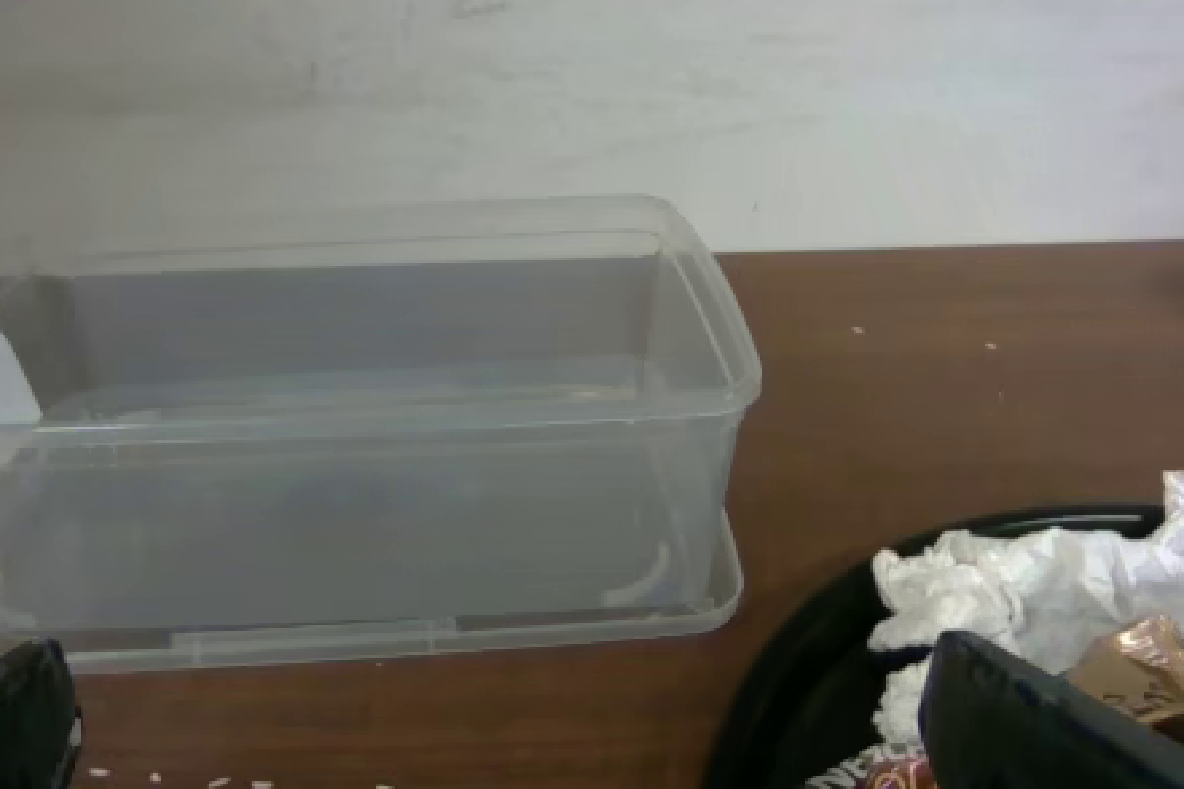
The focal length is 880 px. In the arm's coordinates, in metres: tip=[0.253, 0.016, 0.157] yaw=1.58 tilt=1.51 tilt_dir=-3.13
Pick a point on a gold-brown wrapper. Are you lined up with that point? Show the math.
Gold-brown wrapper: at (1139, 672)
Where the gripper would land if lowered straight down: below the picture
Error right in the picture ≈ 0.184 m
Error up in the picture ≈ 0.114 m
Picture right, in the arm's axes = (cos(yaw), sin(yaw)) = (cos(1.58), sin(1.58)) = (-0.009, 1.000)
Picture up, in the arm's axes = (-sin(yaw), cos(yaw)) = (-1.000, -0.009)
Move = error right × picture right + error up × picture up = 0.184 × (-0.009, 1.000) + 0.114 × (-1.000, -0.009) = (-0.116, 0.183) m
Target = tip + move = (0.253, 0.016) + (-0.116, 0.183) = (0.137, 0.199) m
Distance to move = √((-0.116)² + 0.183²) = 0.217 m
Lined up (within 0.02 m)? 0.217 ≥ 0.02, so no
